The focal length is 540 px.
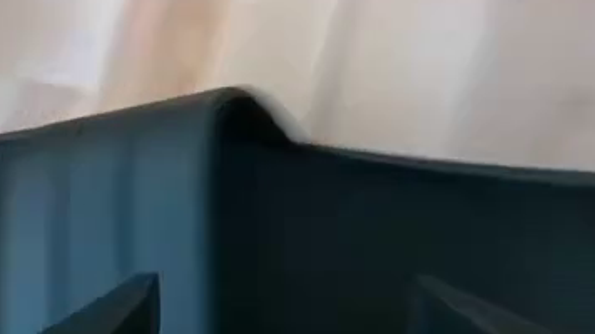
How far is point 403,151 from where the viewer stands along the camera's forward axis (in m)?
0.19

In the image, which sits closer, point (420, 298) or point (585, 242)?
point (420, 298)

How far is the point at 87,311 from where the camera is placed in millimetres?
81

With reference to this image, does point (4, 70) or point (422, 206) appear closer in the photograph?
point (422, 206)

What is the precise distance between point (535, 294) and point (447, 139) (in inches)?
2.19

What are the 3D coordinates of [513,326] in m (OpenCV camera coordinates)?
(0.032, 0.024, 0.082)

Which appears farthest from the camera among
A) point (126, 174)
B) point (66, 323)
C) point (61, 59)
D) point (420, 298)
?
point (61, 59)

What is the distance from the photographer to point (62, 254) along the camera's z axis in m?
0.16

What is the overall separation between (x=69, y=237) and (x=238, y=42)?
0.311 ft

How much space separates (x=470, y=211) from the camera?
0.586ft

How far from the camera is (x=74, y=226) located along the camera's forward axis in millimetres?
161

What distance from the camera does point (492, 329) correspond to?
80 millimetres

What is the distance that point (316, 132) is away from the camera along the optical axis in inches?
7.70

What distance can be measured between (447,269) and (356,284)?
29 millimetres

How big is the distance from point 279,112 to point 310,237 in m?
0.05

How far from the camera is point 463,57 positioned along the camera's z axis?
188 millimetres

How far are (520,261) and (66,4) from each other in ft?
0.65

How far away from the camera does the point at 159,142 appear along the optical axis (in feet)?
0.50

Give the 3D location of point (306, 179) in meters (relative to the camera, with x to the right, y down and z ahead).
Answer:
(0.003, 0.005, 0.189)

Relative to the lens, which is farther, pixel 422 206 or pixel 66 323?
pixel 422 206

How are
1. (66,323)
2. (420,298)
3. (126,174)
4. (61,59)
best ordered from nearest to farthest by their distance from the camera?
(66,323) → (420,298) → (126,174) → (61,59)

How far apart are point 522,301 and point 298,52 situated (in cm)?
11.1

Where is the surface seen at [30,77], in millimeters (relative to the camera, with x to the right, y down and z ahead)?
(-114, -38, 222)
